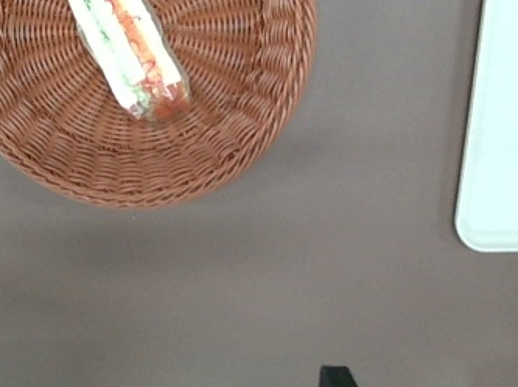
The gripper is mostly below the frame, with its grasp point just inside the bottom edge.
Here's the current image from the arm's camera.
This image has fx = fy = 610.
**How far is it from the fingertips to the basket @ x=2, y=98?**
392 mm

